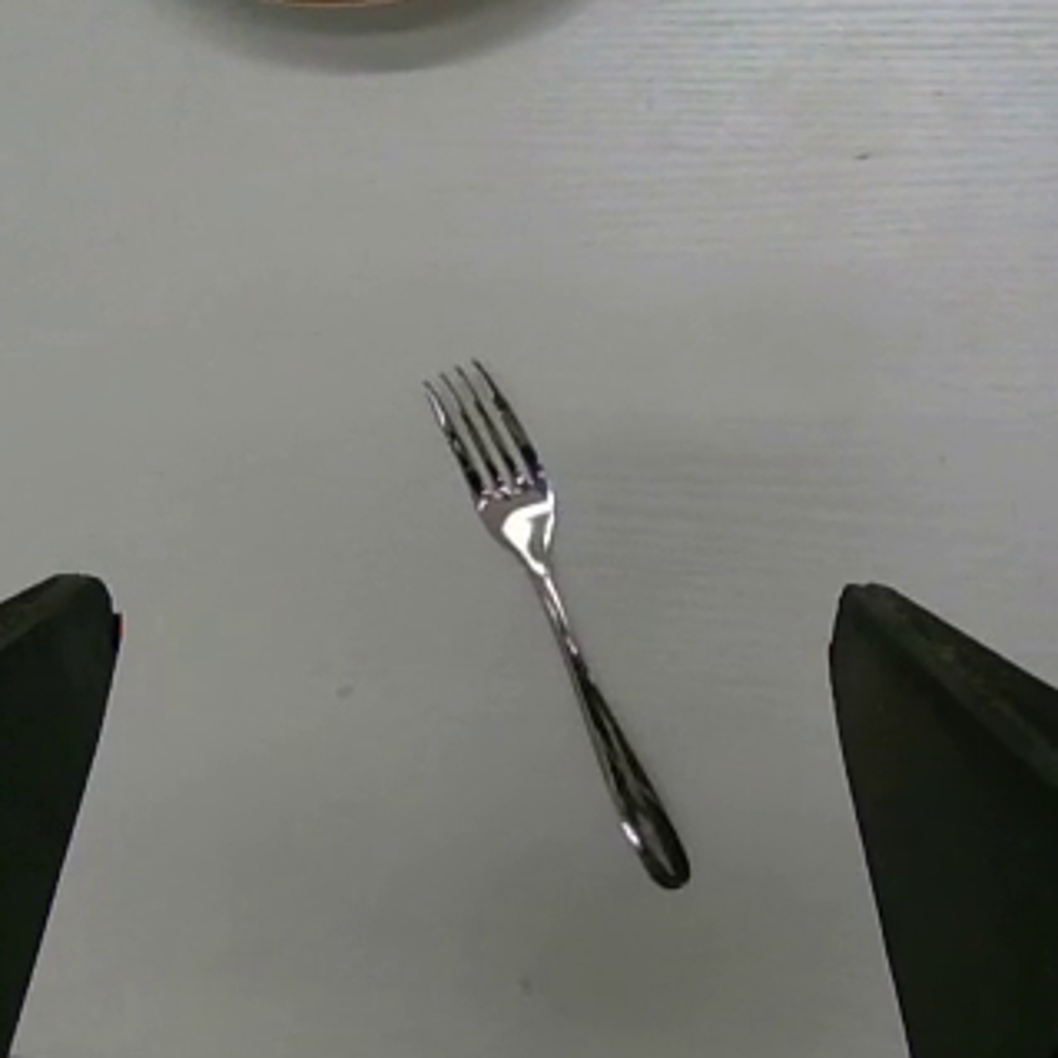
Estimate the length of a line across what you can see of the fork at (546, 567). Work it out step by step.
Physical size ≈ 16.6 cm
Endpoints: (457, 370), (689, 881)
Apparent size = √((689 - 457)² + (881 - 370)²) = 561 px
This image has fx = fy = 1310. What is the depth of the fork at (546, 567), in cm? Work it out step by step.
Distance from the camera = focal length · physical size / apparent size = 1310 · 16.6 / 561 = 38.8 cm
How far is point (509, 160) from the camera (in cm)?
37.9
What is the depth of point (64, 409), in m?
0.415
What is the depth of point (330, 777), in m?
0.406
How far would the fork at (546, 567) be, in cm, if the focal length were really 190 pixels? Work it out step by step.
Distance from the camera = focal length · physical size / apparent size = 190 · 16.6 / 561 = 5.6 cm
